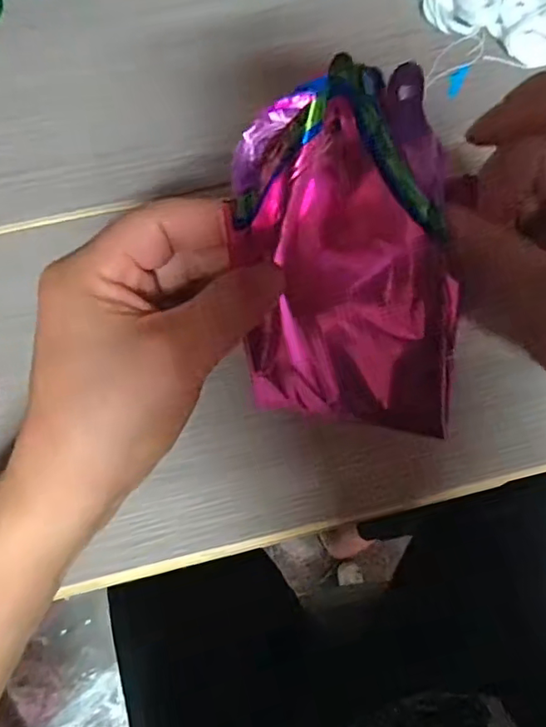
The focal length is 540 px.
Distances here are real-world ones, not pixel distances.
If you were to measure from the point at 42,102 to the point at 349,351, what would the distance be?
0.306m

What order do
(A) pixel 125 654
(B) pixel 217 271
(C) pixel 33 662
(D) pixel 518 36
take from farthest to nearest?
(C) pixel 33 662, (A) pixel 125 654, (D) pixel 518 36, (B) pixel 217 271

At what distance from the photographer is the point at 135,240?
0.636ft

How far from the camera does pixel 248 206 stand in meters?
0.194

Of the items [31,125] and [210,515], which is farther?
[31,125]

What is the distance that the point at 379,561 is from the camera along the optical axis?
0.878 metres

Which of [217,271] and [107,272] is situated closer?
[107,272]

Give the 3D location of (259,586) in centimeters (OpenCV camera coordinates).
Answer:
(-1.0, 16.8, 40.7)

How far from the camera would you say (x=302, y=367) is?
232 mm

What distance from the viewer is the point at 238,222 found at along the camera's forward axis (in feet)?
0.646

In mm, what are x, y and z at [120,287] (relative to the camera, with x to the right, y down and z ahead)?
(-53, -26, 191)

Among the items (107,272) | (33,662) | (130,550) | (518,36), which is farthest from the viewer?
(33,662)

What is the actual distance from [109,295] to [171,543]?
0.476ft

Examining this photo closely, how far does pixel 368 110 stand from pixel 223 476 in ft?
0.610

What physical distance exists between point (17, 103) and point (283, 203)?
0.280 m

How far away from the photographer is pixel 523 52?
13.84 inches

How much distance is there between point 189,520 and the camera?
27.9 centimetres

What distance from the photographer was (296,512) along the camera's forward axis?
27.7 cm

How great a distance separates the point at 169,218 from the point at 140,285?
2.6 centimetres

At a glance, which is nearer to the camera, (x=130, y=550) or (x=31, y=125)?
(x=130, y=550)

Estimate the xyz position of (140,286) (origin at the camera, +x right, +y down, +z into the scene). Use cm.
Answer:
(-4.8, -2.8, 19.8)

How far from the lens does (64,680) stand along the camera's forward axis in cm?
91.0

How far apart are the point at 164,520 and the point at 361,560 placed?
2.276 feet
